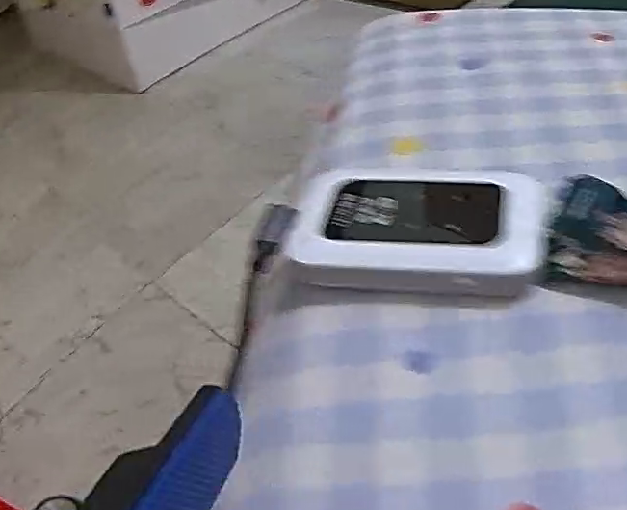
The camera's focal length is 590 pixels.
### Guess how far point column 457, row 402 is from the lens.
7.2 in

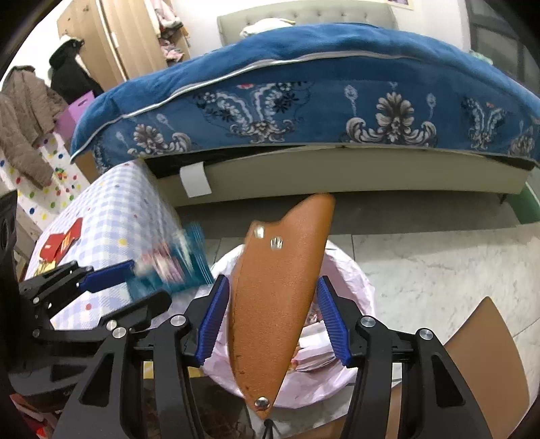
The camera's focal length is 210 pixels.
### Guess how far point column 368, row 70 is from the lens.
10.7 in

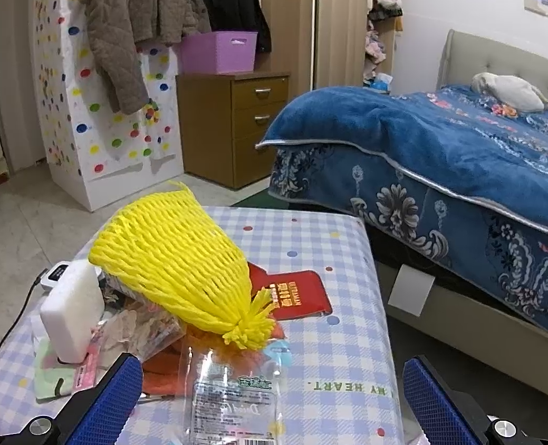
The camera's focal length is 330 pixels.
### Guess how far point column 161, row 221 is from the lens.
11.1 in

